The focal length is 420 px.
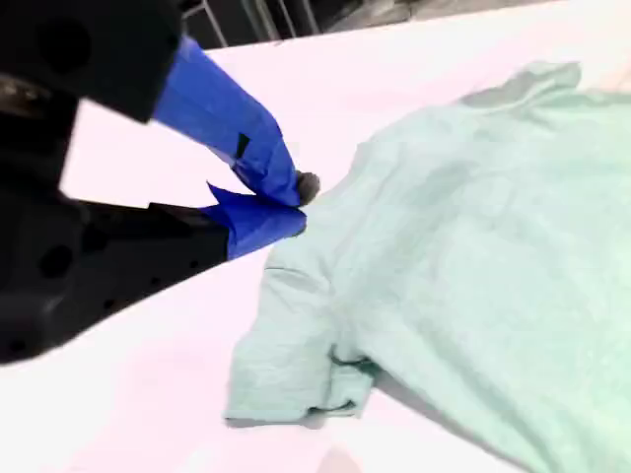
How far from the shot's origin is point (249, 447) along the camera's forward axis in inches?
7.07

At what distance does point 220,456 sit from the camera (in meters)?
0.181

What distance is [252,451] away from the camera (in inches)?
7.01

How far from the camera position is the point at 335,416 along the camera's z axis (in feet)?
0.579

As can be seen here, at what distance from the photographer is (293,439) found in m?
0.176

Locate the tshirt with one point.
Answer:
(473,226)
